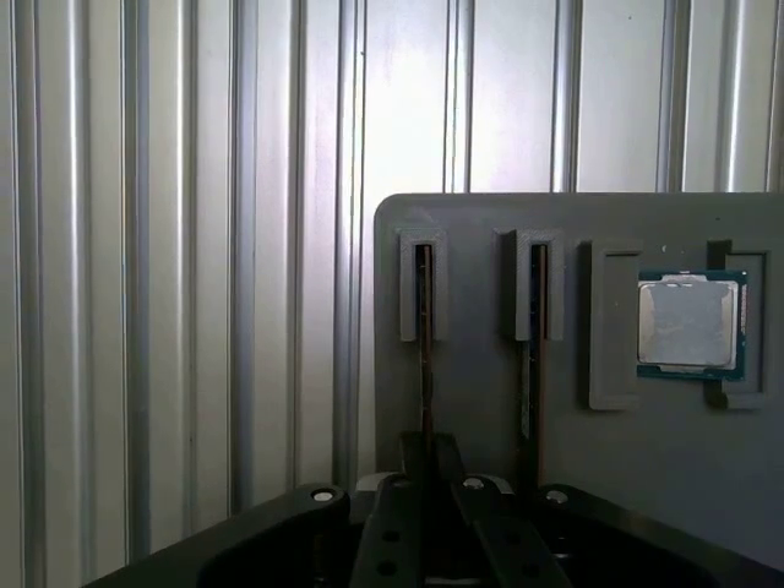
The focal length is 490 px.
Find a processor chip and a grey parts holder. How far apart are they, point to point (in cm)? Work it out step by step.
Processor chip: pixel (692, 311), depth ≈ 16.1 cm
Grey parts holder: pixel (643, 444), depth ≈ 17.2 cm
Offset across the image ≈ 4.9 cm
Depth offset = 17.2 - 16.1 = 1.1 cm
Total distance = √(offset across the image² + depth offset²) = √(4.9² + 1.1²) = 5.0 cm
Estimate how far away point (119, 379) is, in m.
0.181
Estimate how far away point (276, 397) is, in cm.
18.0
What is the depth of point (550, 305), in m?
0.151
